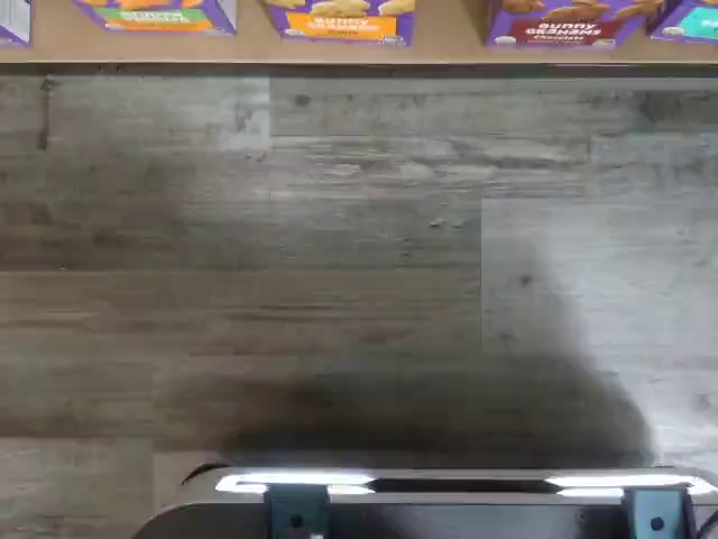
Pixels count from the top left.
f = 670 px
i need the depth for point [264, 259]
Around 79.6 cm

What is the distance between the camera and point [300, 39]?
Around 71.5 cm

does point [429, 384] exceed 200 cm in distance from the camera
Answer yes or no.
No

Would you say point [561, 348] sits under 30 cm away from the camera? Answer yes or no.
No

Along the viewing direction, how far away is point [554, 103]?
Around 78.8 cm

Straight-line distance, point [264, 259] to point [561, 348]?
Around 36.3 cm

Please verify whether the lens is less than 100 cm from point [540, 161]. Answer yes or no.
Yes

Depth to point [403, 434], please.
Around 79.3 cm

